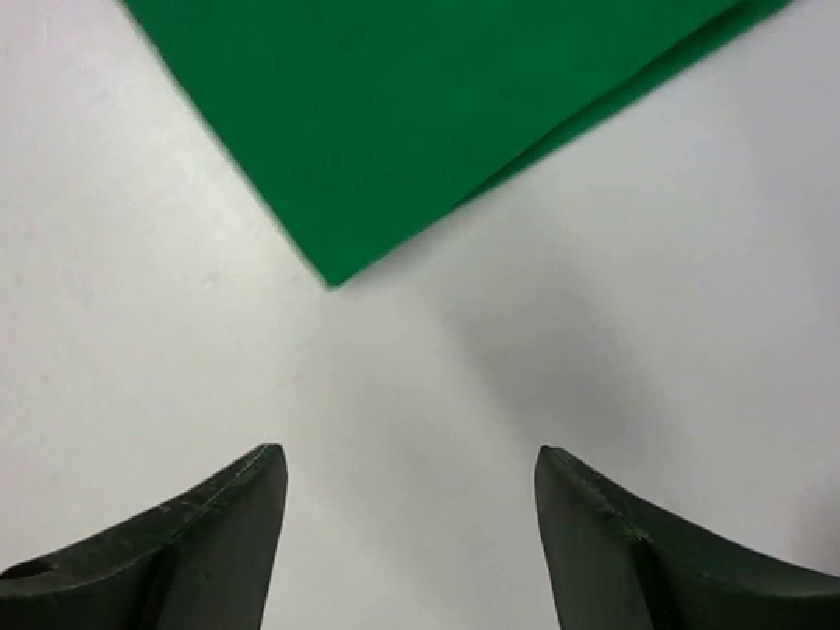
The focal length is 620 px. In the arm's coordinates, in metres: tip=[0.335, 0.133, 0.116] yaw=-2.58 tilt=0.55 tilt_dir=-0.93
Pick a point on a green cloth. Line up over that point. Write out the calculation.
Green cloth: at (367, 115)
Going straight down, the gripper lands at: (424, 339)
Offset right in the image ≈ -0.022 m
Offset up in the image ≈ 0.086 m
Image right, in the arm's axes = (cos(yaw), sin(yaw)) = (cos(-2.58), sin(-2.58)) = (-0.846, -0.533)
Image up, in the arm's axes = (-sin(yaw), cos(yaw)) = (0.533, -0.846)
Move = offset right * image right + offset up * image up = -0.022 * (-0.846, -0.533) + 0.086 * (0.533, -0.846) = (0.064, -0.061) m
Goal = tip + move = (0.335, 0.133) + (0.064, -0.061) = (0.399, 0.072) m
Length of the move = sqrt(0.064^2 + (-0.061)^2) = 0.088 m
Lined up already (within 0.02 m)? 0.088 >= 0.02, so no
